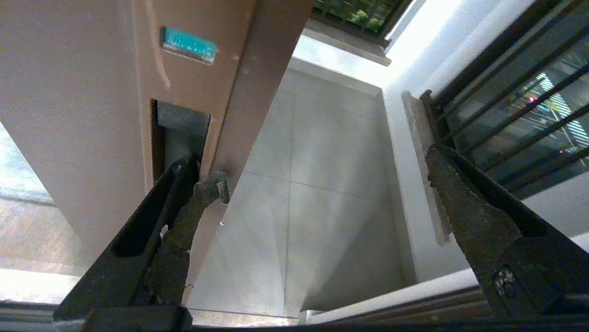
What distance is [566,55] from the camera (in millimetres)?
935

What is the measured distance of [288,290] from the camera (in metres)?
1.150

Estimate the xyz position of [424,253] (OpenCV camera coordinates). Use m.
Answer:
(0.553, 0.372, 1.271)

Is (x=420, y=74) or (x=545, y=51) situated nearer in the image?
(x=545, y=51)

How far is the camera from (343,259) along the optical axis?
4.152ft

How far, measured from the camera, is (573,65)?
916 millimetres

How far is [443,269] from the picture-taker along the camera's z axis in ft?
3.795

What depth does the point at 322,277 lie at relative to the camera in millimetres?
1211

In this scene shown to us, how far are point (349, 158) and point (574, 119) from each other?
83.4cm

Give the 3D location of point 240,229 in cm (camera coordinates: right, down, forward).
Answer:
(-22.1, 24.3, 116.1)

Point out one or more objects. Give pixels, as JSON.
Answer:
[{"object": "recessed handle", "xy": [182, 132]}]

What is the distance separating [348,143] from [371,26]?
70.7 centimetres

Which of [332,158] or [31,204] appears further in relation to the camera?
[332,158]

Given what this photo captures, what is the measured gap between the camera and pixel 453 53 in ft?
4.329

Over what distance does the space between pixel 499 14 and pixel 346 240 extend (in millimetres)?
1077

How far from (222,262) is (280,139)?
1.942 ft

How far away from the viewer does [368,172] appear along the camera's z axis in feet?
4.866
